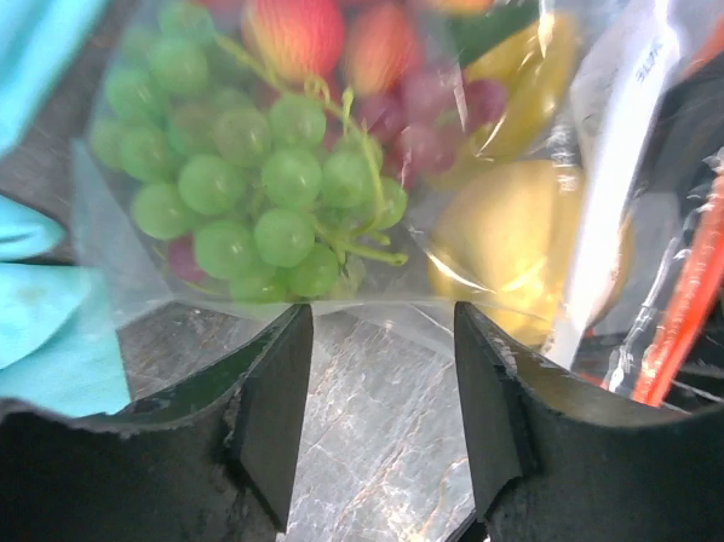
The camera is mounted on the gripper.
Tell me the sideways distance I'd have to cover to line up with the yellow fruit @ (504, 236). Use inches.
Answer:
It comes to 1.6 in to the right.
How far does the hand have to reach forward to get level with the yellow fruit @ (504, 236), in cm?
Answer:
2.5 cm from the fingertips.
